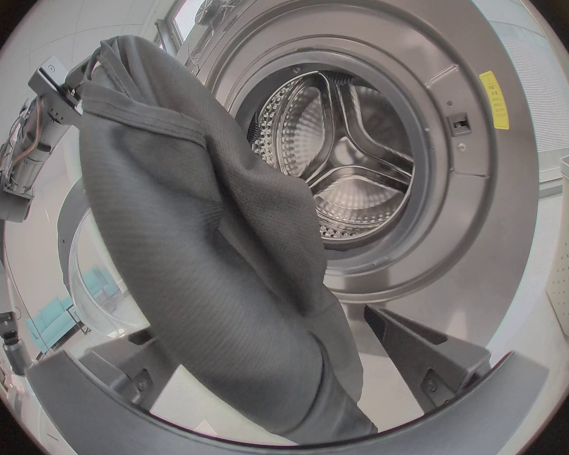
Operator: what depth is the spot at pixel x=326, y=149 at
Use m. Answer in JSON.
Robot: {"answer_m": 0.432}
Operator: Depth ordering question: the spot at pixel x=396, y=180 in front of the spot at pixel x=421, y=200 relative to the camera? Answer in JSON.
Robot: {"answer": false}
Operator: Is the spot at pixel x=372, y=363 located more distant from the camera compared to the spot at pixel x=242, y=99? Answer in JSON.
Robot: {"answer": true}
